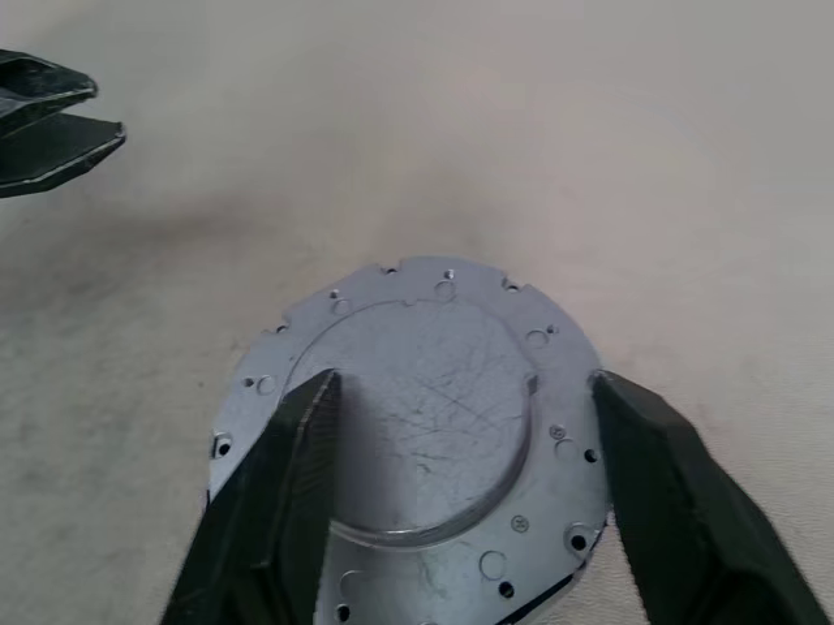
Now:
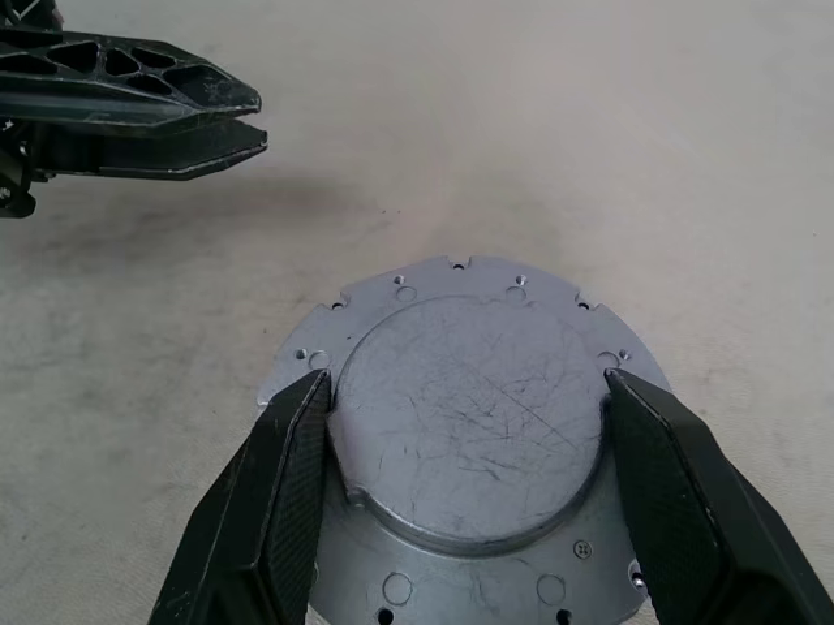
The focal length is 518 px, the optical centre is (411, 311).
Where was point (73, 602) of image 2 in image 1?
out of view
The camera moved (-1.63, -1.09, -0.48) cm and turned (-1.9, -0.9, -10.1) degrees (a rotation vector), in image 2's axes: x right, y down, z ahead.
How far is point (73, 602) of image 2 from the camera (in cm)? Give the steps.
In image 1: out of view, so can't triangulate
Depth ≈ 11.5 cm
